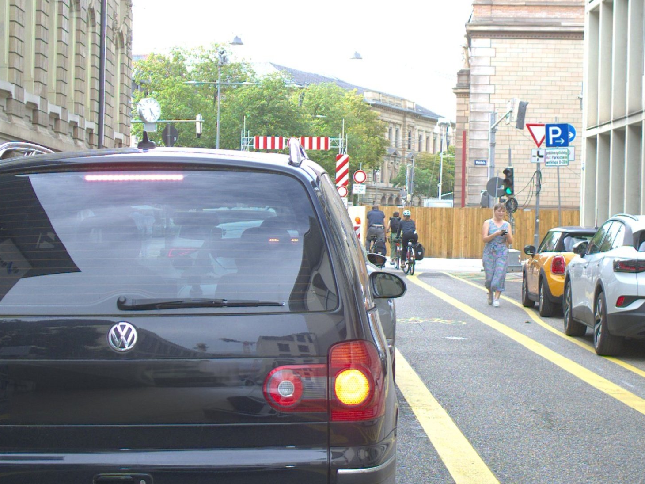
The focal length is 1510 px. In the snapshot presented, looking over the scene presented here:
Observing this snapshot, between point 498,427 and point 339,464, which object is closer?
point 339,464

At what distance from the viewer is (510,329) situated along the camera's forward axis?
67.7 ft

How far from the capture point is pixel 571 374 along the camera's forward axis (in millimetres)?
15095

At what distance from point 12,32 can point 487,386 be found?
2179 centimetres

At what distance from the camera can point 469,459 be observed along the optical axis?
943cm

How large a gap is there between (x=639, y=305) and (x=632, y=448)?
20.7 feet

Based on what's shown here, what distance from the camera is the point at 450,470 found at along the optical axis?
29.8 ft

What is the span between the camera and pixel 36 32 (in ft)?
111

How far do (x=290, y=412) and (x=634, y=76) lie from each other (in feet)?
123

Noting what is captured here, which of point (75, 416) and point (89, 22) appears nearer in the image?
point (75, 416)

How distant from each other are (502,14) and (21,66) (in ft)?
114

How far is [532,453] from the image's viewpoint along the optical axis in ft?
32.1

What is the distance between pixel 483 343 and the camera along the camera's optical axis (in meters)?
18.2

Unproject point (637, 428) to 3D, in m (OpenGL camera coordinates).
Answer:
(2.33, -1.37, -11.26)

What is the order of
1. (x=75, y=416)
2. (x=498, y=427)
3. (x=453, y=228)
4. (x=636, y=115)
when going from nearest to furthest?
1. (x=75, y=416)
2. (x=498, y=427)
3. (x=636, y=115)
4. (x=453, y=228)

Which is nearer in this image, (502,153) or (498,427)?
(498,427)

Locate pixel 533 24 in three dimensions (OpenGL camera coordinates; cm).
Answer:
(891, 915, -6406)

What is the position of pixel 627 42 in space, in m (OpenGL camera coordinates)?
(8.19, 5.31, -40.76)

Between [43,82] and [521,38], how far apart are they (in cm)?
3215

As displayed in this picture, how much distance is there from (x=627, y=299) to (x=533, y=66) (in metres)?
48.8

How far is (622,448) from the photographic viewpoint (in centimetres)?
1021

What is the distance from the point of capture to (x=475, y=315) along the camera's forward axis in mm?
23380

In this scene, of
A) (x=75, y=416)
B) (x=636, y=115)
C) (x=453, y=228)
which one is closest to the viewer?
(x=75, y=416)
